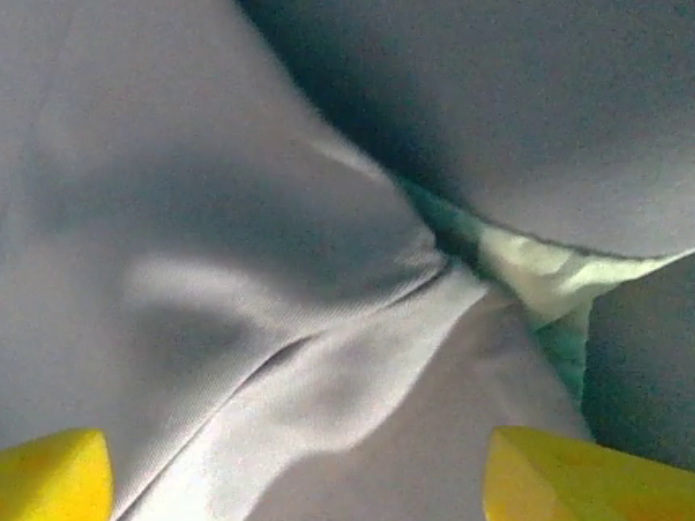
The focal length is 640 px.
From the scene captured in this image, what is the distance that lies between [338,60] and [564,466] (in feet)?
0.26

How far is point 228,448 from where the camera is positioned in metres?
0.15

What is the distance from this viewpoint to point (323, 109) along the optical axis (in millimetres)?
125

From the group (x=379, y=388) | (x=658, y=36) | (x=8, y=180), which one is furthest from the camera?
(x=8, y=180)

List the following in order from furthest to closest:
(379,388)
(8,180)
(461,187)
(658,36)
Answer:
(8,180)
(379,388)
(461,187)
(658,36)

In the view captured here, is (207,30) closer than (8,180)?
Yes

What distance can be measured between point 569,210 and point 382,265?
1.36 inches

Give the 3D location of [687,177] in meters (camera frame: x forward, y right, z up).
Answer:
(0.103, 0.053, 0.013)

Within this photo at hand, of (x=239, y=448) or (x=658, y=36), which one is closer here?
(x=658, y=36)

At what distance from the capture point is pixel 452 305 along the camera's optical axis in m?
0.12

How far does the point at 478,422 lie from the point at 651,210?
0.06m

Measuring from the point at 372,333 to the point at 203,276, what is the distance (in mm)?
39

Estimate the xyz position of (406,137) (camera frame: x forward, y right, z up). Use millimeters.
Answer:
(120, 11, 23)

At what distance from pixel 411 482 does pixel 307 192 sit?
0.240 ft

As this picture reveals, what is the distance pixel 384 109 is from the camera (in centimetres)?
12.0

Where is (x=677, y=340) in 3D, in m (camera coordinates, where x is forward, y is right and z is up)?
(0.114, 0.056, -0.013)

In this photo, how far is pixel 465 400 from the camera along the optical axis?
13.6 centimetres

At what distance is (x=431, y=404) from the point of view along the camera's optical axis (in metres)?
0.14

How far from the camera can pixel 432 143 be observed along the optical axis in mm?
119

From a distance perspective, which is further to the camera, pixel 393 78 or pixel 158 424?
pixel 158 424

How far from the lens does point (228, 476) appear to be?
159 mm

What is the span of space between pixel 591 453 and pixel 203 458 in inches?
3.85

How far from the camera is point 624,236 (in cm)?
11.0
